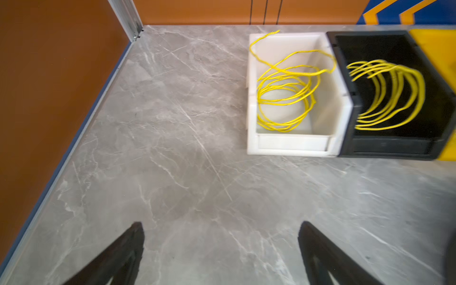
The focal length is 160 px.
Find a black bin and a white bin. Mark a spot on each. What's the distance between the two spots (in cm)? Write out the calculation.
Black bin: pixel (406, 141), depth ≈ 20.1 cm
White bin: pixel (315, 139), depth ≈ 21.1 cm
Difference in the image plane ≈ 10.9 cm
Depth difference = 21.1 - 20.1 = 1.0 cm
Distance = √(difference in the image plane² + depth difference²) = √(10.9² + 1.0²) = 10.9 cm
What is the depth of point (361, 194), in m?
0.218
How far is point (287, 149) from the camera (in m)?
0.218
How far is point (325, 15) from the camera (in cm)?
41.5
